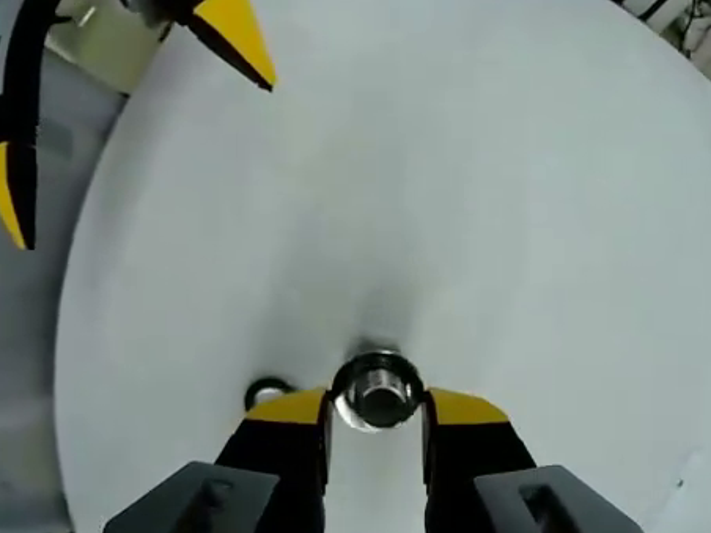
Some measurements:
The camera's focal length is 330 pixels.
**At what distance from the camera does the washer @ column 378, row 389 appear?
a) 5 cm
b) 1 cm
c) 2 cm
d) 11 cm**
d)

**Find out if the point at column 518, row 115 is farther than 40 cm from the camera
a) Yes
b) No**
b)

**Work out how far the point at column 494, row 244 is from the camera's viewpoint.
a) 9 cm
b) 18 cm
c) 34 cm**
b)

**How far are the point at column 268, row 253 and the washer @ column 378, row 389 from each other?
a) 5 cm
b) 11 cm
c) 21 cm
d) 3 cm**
b)

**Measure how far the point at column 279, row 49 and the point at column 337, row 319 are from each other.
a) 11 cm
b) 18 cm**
b)

